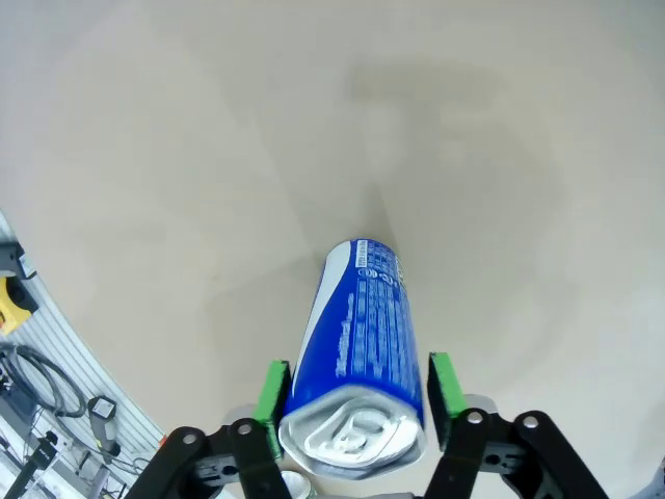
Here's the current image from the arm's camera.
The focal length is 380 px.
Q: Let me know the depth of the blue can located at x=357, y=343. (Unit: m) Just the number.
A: 0.123
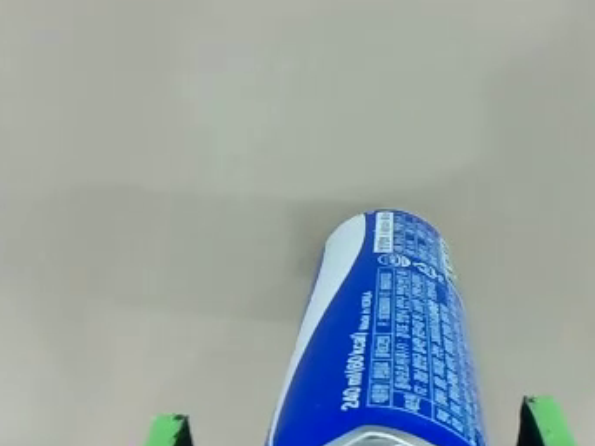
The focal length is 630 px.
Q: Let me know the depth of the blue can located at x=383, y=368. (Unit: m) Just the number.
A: 0.128
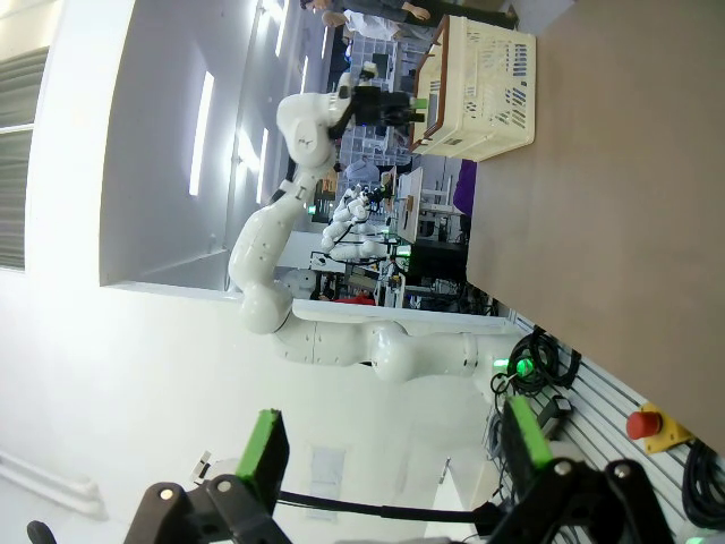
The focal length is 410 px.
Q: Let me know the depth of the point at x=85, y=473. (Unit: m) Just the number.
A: 2.150
